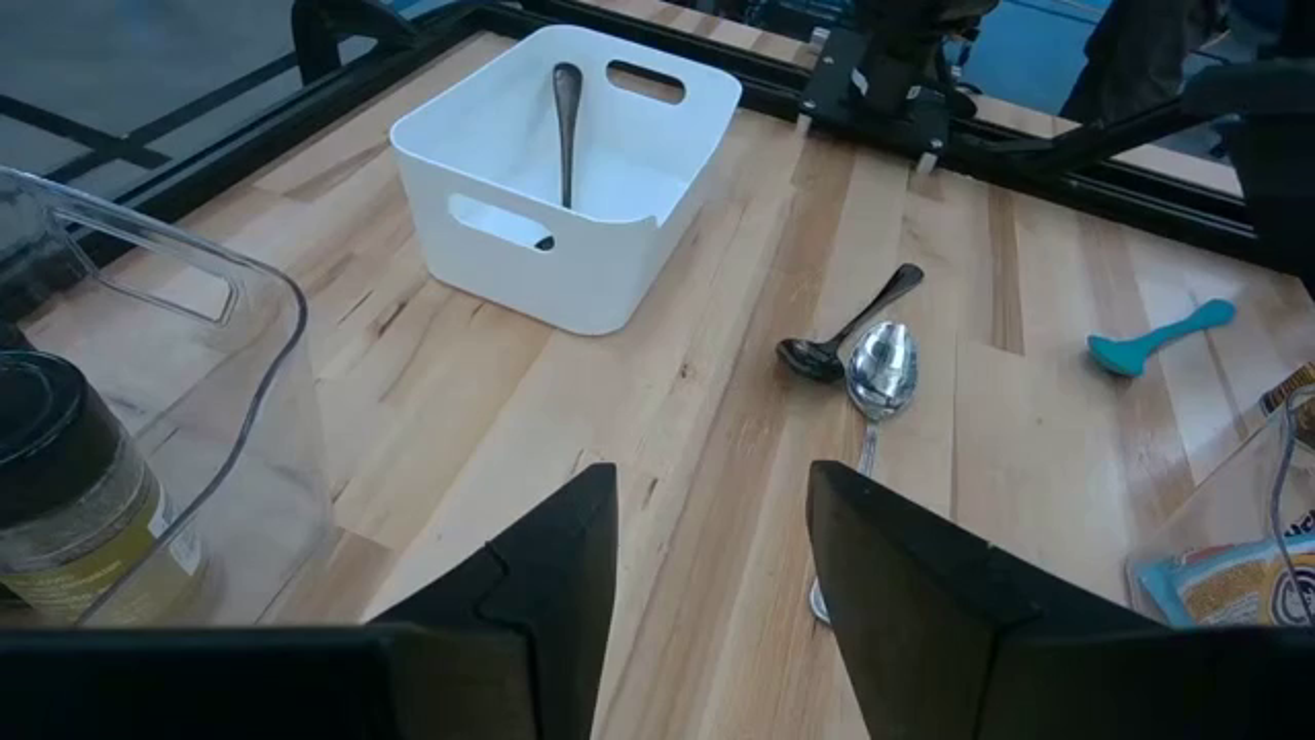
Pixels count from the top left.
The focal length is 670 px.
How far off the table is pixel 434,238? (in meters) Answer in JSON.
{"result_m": 0.032}

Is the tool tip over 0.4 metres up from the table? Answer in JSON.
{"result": false}

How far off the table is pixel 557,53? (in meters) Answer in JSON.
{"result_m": 0.067}

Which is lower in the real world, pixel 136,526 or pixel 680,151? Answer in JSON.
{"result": "pixel 680,151"}

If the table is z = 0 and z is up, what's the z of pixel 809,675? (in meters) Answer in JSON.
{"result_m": 0.000}

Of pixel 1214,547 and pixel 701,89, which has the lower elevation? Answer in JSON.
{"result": "pixel 1214,547"}

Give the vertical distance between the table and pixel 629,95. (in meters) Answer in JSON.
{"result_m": 0.051}

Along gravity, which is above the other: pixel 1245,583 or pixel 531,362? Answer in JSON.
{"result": "pixel 1245,583"}

